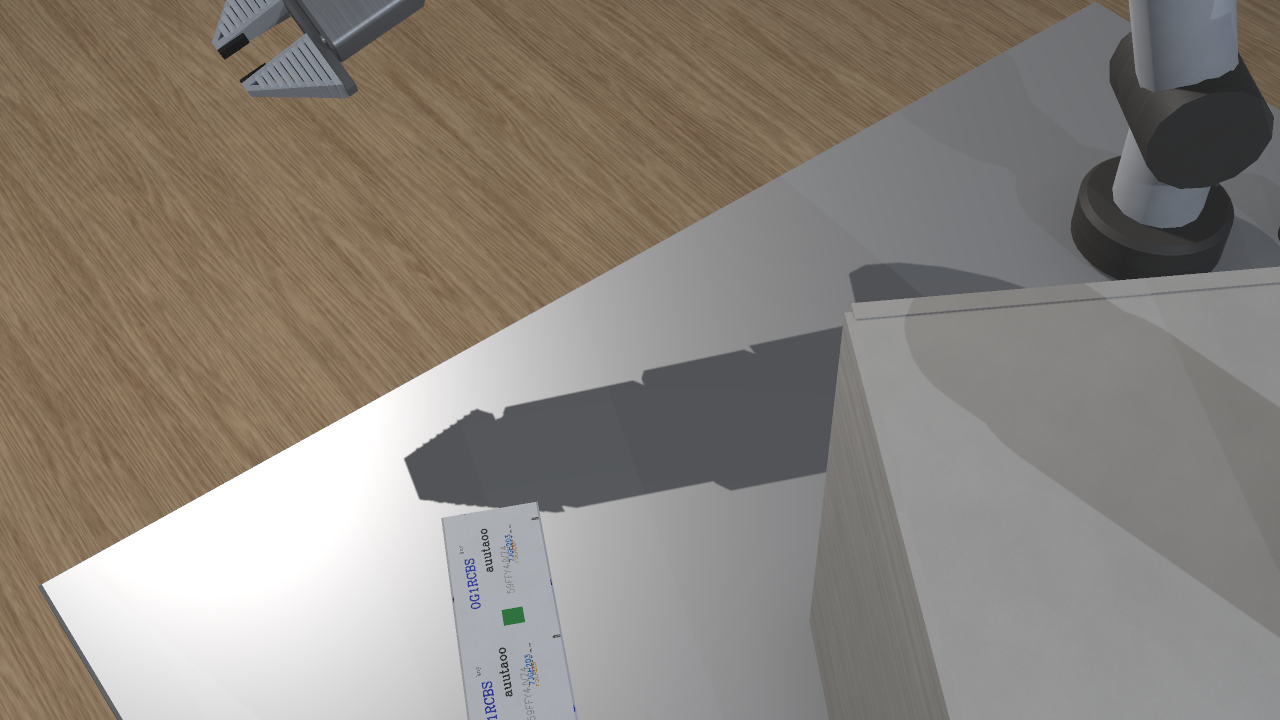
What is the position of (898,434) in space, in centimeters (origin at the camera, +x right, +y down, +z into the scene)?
(9.5, 2.7, 55.5)

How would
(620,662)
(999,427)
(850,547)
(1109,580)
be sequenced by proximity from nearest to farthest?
1. (1109,580)
2. (999,427)
3. (850,547)
4. (620,662)

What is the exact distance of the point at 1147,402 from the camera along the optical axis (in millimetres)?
562

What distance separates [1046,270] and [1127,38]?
0.478ft

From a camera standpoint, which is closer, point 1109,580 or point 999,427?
point 1109,580

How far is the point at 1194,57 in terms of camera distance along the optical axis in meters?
0.806

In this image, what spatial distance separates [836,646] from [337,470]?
1.000 ft

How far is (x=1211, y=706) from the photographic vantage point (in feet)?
1.569

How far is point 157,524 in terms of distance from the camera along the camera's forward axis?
0.814 m

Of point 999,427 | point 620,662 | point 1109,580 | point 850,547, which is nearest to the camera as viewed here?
point 1109,580

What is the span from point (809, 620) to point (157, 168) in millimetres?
1583

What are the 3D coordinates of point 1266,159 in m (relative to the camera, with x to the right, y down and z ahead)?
(0.411, -0.132, 0.991)

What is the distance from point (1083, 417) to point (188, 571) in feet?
1.553

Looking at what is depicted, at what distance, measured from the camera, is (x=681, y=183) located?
6.734 feet

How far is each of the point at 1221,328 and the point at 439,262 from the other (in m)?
1.462

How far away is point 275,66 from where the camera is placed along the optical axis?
2.594ft

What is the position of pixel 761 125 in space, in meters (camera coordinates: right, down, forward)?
(0.171, -0.331, 2.131)

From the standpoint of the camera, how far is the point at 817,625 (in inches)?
29.09

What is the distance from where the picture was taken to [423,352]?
1.855m

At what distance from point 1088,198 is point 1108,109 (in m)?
0.140

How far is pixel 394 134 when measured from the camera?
2.135 metres

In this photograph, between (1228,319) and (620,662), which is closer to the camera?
(1228,319)

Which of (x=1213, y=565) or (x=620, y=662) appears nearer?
(x=1213, y=565)
